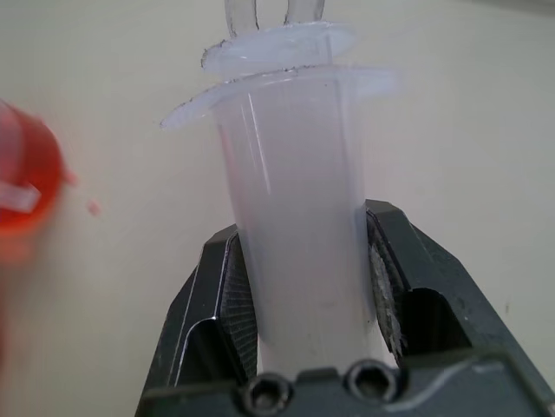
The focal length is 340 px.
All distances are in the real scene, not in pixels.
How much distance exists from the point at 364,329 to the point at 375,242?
22mm

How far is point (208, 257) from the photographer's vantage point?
7.5 centimetres

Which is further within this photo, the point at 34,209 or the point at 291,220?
the point at 34,209

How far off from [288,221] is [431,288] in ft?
0.10

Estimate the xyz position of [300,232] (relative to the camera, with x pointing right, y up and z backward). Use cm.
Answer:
(0.6, -0.5, -7.4)

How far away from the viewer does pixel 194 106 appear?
0.08 metres

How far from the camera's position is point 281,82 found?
0.232 ft

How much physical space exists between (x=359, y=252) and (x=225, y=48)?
0.181 ft

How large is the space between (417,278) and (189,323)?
0.04m

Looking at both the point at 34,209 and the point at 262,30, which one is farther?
the point at 34,209

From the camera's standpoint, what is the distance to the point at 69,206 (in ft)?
0.51

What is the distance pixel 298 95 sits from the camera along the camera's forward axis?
0.233 feet

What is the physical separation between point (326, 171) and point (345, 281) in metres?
0.03

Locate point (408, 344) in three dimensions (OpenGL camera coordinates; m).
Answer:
(0.025, -0.025, -0.063)

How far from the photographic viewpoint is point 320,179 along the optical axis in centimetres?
7.3

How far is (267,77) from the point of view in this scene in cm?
7.1

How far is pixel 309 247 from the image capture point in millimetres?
75

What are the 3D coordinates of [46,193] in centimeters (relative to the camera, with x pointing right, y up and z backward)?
(-10.5, 0.7, -15.6)

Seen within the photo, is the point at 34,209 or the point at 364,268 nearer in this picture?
the point at 364,268

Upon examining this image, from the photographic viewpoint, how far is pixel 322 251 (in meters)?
0.07

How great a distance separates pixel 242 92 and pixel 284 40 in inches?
0.60
